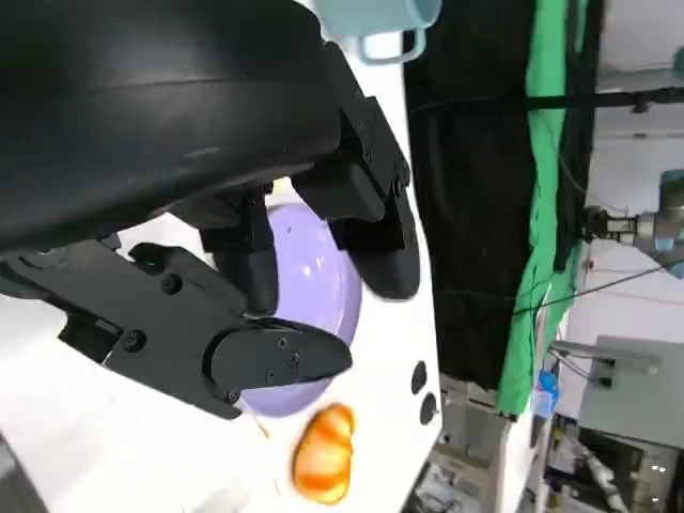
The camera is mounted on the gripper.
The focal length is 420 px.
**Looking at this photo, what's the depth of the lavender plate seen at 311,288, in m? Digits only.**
0.431

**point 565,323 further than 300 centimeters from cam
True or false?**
False

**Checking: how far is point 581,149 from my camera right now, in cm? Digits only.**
118.1

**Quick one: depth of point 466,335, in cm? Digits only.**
106.4

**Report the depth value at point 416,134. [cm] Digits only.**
97.2

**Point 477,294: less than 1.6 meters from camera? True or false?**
True

